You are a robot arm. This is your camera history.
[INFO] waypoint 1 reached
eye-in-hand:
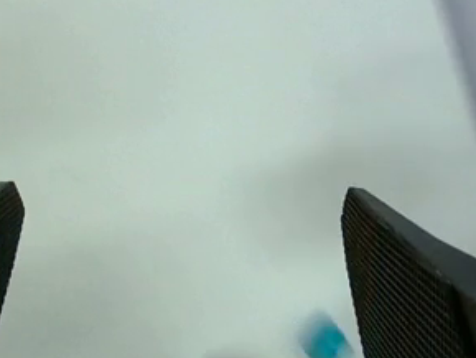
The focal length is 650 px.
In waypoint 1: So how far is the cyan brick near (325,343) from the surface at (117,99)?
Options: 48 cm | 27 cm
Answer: 27 cm
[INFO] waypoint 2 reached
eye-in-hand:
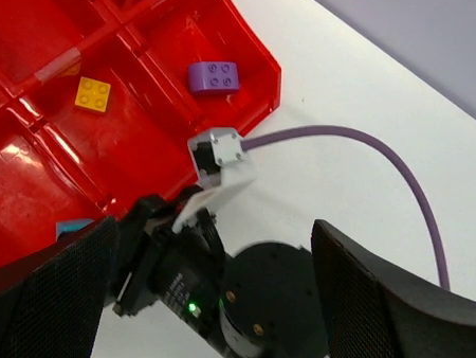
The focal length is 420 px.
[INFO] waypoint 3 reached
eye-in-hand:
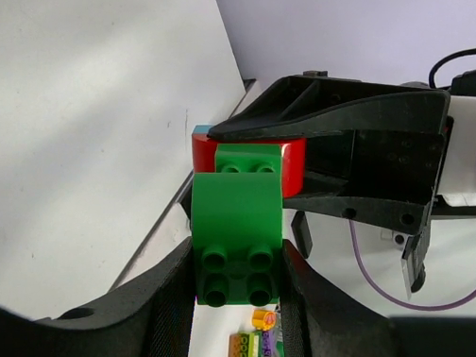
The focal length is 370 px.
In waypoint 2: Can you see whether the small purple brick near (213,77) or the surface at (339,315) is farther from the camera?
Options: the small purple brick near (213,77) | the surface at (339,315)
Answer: the small purple brick near (213,77)
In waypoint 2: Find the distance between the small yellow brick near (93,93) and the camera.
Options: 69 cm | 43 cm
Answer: 43 cm
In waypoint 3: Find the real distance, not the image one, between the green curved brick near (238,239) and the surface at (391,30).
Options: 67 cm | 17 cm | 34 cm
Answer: 67 cm
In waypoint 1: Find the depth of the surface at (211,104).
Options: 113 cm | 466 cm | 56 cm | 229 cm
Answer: 56 cm
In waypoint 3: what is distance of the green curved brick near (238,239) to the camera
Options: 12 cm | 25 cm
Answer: 12 cm
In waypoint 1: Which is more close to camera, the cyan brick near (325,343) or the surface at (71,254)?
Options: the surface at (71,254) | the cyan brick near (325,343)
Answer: the surface at (71,254)
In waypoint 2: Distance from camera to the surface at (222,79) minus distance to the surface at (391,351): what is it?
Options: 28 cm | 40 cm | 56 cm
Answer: 40 cm
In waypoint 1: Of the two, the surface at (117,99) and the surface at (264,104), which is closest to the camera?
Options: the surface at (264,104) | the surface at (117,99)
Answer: the surface at (117,99)
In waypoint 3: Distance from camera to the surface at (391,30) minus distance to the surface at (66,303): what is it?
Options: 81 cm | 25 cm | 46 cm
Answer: 25 cm
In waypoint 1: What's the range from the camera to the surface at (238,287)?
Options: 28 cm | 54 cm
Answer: 54 cm
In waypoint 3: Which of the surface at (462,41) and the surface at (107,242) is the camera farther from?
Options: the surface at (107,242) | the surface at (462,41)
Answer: the surface at (462,41)
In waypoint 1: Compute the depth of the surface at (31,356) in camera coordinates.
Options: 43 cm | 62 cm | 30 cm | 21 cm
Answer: 43 cm
